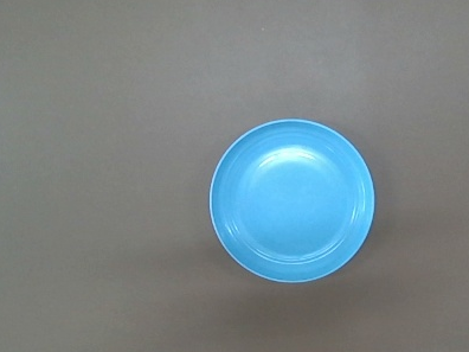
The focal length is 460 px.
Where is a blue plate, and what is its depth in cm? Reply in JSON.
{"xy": [290, 186], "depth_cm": 56.4}
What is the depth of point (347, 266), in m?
0.587
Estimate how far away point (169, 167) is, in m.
0.562
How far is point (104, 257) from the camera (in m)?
0.579
